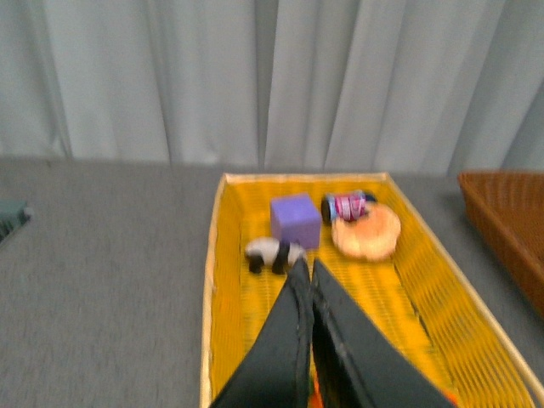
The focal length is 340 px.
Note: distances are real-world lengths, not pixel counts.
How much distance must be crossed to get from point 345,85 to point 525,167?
0.435 m

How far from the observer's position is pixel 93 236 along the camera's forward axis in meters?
0.503

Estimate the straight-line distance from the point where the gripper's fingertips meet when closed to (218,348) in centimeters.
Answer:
23.4

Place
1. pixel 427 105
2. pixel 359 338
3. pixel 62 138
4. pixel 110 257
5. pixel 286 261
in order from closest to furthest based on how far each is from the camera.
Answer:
pixel 359 338
pixel 286 261
pixel 110 257
pixel 427 105
pixel 62 138

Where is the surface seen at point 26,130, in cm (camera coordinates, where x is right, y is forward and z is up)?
(-48.0, 65.9, 15.5)

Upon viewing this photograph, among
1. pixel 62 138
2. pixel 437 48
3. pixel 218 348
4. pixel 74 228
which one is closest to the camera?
pixel 218 348

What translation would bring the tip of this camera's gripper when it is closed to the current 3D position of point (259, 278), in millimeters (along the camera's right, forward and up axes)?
(-26, 342, -72)

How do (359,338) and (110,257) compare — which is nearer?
(359,338)

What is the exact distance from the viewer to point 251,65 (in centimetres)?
58.7

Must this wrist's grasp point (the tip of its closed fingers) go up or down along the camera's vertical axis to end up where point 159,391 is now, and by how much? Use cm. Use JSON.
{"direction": "down", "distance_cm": 15.7}

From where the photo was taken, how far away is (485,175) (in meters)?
0.595

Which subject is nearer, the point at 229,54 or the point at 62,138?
the point at 229,54

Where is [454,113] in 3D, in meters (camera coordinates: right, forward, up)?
(0.348, 0.641, 0.183)

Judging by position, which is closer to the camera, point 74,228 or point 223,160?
point 74,228

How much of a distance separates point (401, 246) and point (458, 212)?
0.206 metres

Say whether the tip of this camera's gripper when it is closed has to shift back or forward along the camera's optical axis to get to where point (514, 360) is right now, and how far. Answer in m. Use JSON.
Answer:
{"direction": "forward", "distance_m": 0.197}

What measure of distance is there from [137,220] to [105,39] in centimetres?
30.8

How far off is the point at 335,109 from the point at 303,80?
0.089m

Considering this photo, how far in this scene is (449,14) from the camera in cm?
54.2

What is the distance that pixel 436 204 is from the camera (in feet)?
2.048

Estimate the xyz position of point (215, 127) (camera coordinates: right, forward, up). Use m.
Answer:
(-0.108, 0.657, 0.158)

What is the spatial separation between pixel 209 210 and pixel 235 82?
0.233m

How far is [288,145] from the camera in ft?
2.198

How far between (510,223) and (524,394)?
0.365m

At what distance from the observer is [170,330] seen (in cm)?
38.1

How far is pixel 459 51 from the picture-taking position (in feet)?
1.875

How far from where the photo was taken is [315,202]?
1.863 ft
